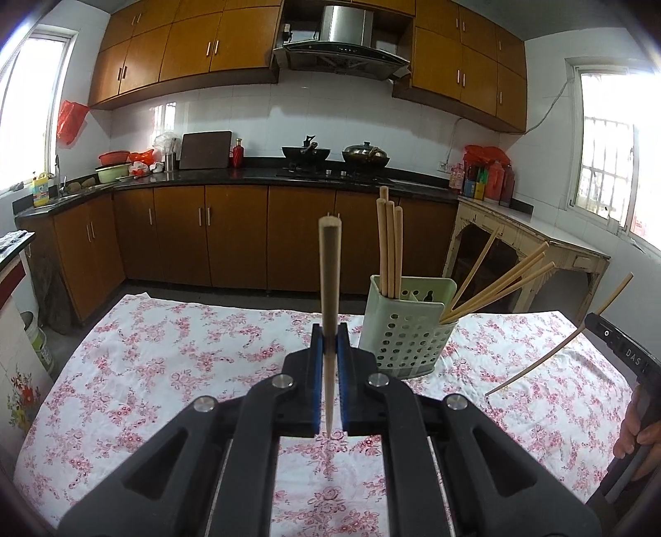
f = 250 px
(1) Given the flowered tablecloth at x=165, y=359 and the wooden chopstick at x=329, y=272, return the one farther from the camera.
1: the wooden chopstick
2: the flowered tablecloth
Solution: 2
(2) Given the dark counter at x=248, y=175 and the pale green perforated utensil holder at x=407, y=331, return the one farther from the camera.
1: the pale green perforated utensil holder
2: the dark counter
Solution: 2
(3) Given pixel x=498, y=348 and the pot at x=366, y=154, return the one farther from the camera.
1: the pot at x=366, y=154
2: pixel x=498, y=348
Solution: 1
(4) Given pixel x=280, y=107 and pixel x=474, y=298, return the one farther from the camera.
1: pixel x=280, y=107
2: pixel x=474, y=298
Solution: 1
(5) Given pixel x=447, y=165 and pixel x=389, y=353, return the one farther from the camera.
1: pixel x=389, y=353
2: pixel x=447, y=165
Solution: 2
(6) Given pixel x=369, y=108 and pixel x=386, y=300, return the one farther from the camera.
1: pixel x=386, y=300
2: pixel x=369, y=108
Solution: 2
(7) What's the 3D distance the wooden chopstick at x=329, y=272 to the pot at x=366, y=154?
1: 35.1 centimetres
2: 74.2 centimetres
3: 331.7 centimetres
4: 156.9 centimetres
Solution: 4
